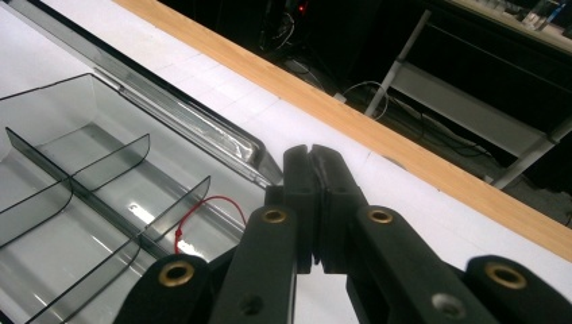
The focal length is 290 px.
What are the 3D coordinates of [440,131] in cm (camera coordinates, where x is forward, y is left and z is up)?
(182.1, -96.6, 19.0)

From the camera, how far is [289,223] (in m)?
0.070

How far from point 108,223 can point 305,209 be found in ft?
0.529

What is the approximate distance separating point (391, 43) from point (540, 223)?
1275 mm

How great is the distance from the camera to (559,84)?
1.170 metres

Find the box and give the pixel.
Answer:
[101, 196]

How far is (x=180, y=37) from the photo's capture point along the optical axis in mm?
429

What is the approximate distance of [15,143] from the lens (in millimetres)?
192

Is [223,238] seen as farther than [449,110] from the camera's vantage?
No

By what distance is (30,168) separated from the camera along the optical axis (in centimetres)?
20.0

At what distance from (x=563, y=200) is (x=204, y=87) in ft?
7.108

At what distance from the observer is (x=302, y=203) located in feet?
0.262

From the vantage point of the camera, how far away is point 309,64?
1.929 m

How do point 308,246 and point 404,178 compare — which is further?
point 404,178

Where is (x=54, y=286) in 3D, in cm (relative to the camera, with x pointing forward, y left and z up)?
(15.7, 12.4, -6.7)

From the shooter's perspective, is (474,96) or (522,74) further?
(474,96)

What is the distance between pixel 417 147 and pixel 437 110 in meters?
1.266

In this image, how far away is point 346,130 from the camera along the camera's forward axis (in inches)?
14.69
